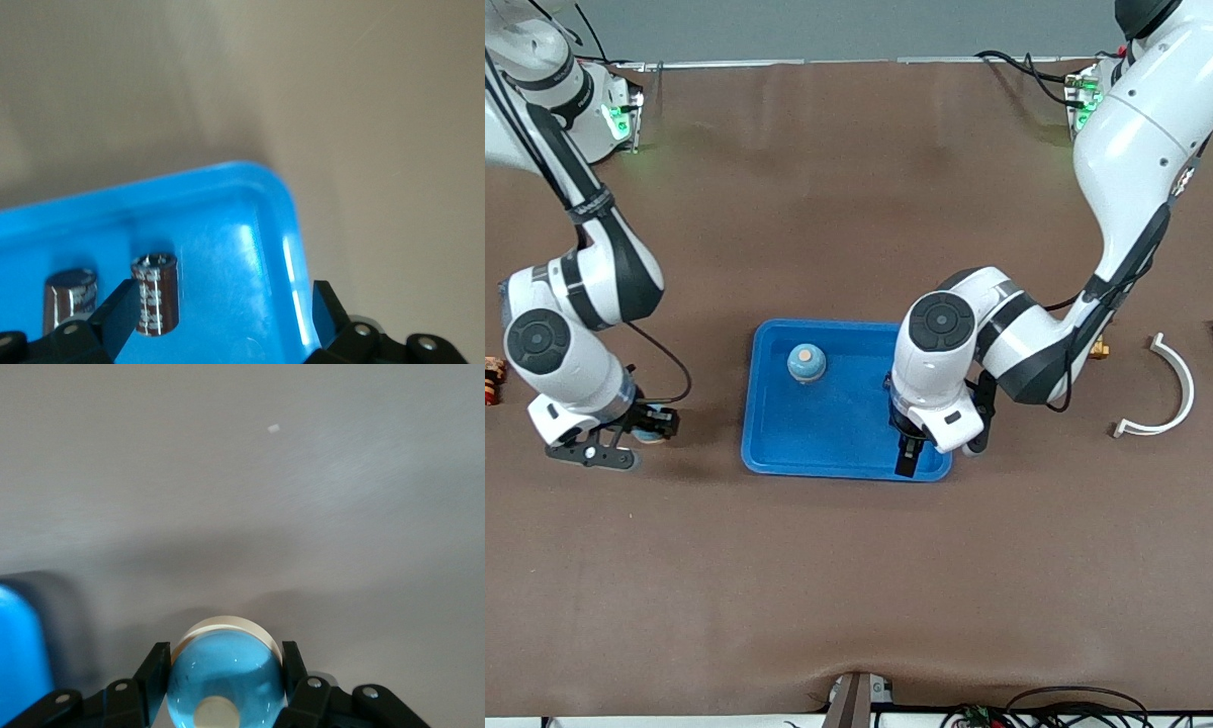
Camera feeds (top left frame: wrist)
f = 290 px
Out of the electrolytic capacitor at pixel (154,294) and the surface at (352,101), the one further from the camera is the surface at (352,101).
Straight-line distance, the surface at (113,11) to the electrolytic capacitor at pixel (154,294): 0.179 meters.
The scene depth at the surface at (293,327) is 0.204 meters.
Along the camera's viewing axis, the surface at (113,11) is 0.185 meters out.
Taking depth into account, the surface at (114,179) and the surface at (293,327) are 0.160 meters apart.
Measured point to point, the surface at (328,24) and the surface at (28,71) are 0.199 meters apart.
The estimated depth of the surface at (28,71) from the camera is 0.183 meters.
The surface at (114,179) has a depth from the camera of 0.198 meters.
